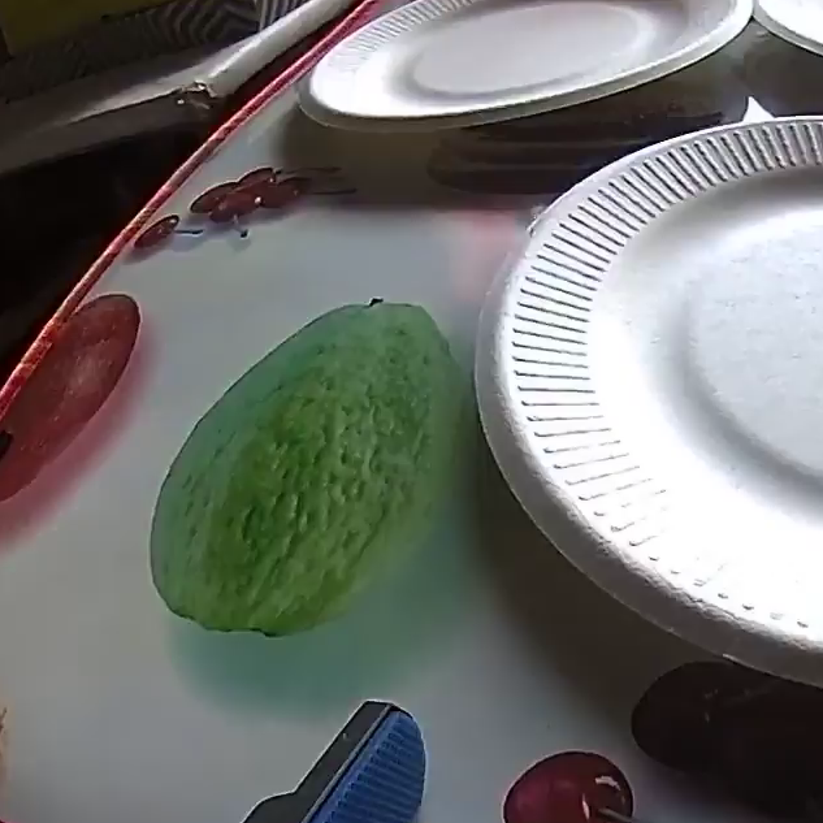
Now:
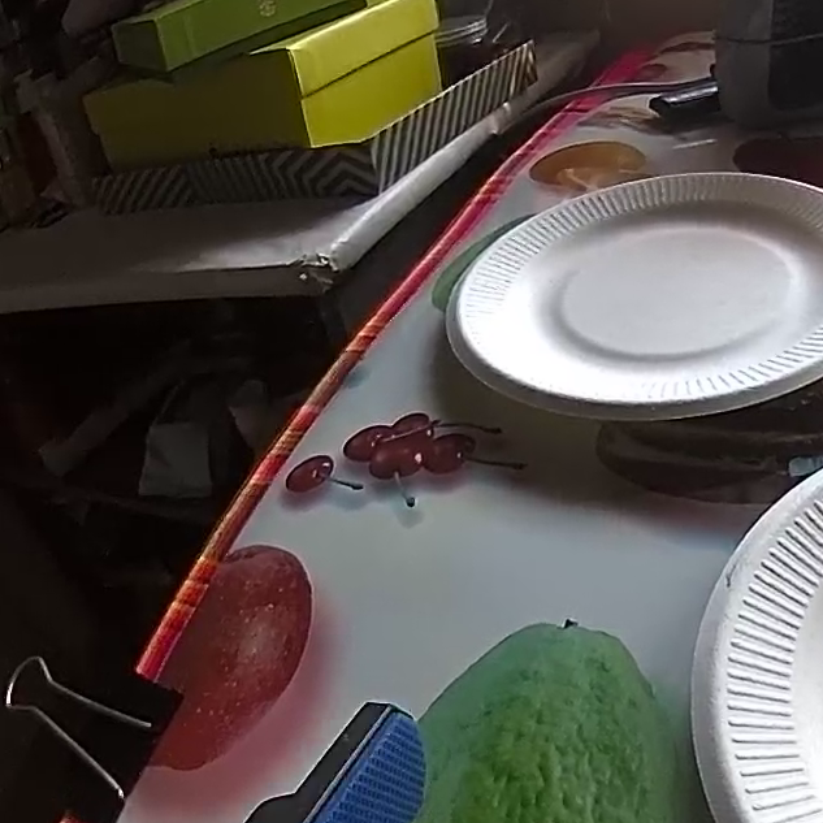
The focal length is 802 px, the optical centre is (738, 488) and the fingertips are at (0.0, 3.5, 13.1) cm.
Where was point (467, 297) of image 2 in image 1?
[322, 70]
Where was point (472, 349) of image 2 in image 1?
[319, 102]
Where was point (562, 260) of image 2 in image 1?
[419, 40]
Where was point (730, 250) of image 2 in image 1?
[583, 14]
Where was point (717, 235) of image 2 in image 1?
[573, 7]
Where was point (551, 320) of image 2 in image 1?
[401, 81]
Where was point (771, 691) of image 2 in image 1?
[567, 334]
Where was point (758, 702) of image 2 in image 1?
[551, 345]
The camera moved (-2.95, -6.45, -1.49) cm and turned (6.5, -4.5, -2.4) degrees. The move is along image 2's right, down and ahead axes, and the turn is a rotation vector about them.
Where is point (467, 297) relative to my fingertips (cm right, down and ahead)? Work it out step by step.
In image 1: (322, 70)
Lens distortion: too large to triangulate
Depth ~ 29.5 cm
Right of the camera ~ -10.6 cm
Down from the camera ~ -7.5 cm
Offset = (right, down, depth) - fingertips = (-10.6, -7.5, 29.5) - (0.0, 3.5, 13.1) = (-10.6, -11.0, 16.4) cm
Between the fingers? no
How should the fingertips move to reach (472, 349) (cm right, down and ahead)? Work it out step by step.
In image 1: (319, 102)
Lens distortion: too large to triangulate
Depth ~ 26.8 cm
Right of the camera ~ -9.3 cm
Down from the camera ~ -4.9 cm
Offset = (right, down, depth) - fingertips = (-9.3, -4.9, 26.8) - (0.0, 3.5, 13.1) = (-9.3, -8.4, 13.7) cm
Between the fingers? no
